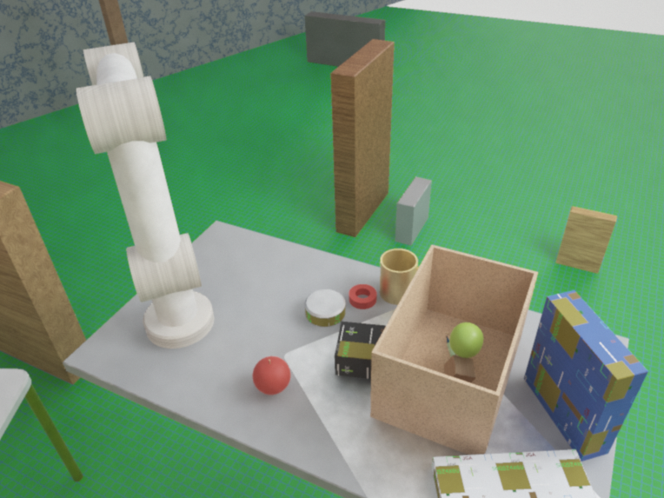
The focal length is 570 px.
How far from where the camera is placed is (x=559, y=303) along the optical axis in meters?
0.919

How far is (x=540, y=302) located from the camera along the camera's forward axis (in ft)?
7.194

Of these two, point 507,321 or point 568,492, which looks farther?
point 507,321

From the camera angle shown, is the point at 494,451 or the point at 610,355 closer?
the point at 610,355

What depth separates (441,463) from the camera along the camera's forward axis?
90.3cm

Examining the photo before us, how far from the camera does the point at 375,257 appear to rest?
7.988 feet

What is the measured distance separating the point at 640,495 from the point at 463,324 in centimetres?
100.2

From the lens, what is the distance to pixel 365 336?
1.080 meters

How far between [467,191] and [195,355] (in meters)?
1.984

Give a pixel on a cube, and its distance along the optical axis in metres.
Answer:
(460, 368), 1.018 metres

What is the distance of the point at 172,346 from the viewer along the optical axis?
1138 millimetres

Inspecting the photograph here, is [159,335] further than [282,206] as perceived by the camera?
No

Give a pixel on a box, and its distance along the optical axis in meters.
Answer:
(582, 375), 0.877 meters

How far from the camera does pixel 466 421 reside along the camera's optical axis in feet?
2.945

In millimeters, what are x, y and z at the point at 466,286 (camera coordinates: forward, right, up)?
(1125, 264, -74)

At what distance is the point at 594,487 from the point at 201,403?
67.1cm

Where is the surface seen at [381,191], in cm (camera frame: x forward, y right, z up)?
(270.6, 23.2, 27.1)

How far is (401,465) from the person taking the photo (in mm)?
933

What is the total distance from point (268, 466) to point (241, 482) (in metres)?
0.090
